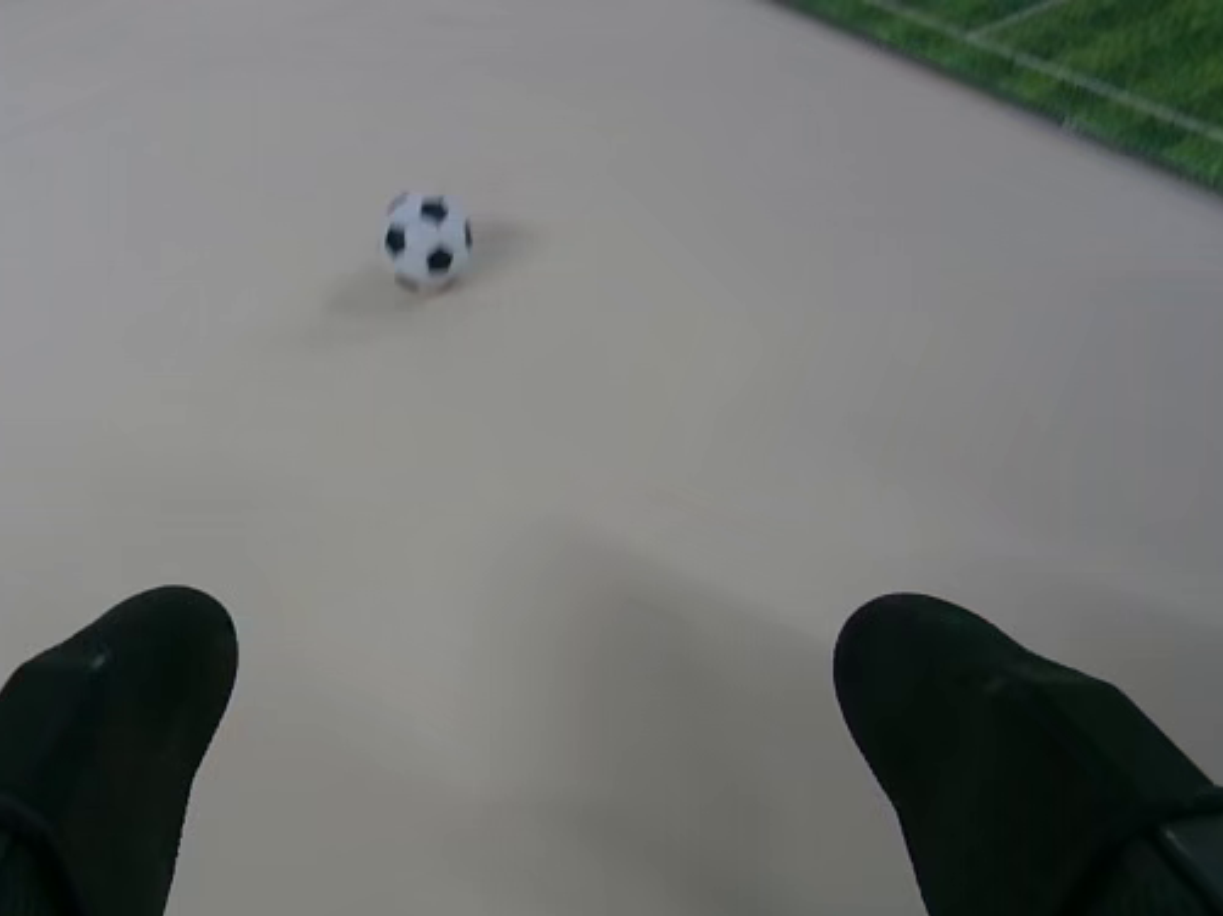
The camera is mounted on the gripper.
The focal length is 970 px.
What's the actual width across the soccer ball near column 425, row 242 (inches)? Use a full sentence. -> To grasp the soccer ball near column 425, row 242, the gripper must open about 1 inch.
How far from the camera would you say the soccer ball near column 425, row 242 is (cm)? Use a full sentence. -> The z-distance from the camera to the soccer ball near column 425, row 242 is 25 centimeters.
